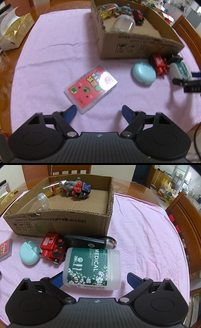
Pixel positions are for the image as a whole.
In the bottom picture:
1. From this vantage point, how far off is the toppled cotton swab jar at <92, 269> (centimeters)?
12.6 cm
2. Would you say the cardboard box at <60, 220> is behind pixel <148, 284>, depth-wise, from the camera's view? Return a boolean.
true
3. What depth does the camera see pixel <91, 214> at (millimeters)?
124 mm
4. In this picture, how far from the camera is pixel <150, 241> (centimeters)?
20.8 cm
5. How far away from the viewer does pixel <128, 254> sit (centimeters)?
18.8 cm
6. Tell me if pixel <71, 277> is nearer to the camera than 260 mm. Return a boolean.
true
